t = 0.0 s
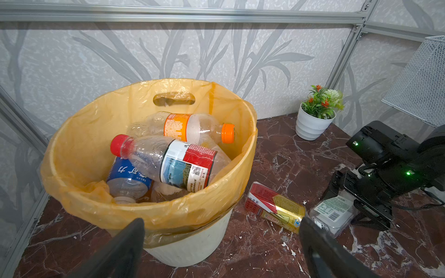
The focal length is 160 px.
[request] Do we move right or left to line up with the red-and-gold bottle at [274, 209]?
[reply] right
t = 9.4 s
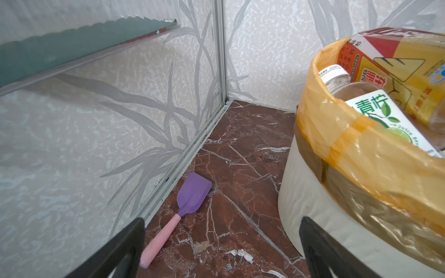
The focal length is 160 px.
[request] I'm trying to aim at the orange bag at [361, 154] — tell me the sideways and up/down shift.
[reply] right 9.9 centimetres, up 3.0 centimetres
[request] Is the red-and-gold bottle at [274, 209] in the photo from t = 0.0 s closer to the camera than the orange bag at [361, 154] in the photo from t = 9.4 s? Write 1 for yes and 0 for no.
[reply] 0
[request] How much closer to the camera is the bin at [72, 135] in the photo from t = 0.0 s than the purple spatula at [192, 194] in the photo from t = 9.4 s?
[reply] 17.5 centimetres
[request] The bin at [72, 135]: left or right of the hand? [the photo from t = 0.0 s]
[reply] left
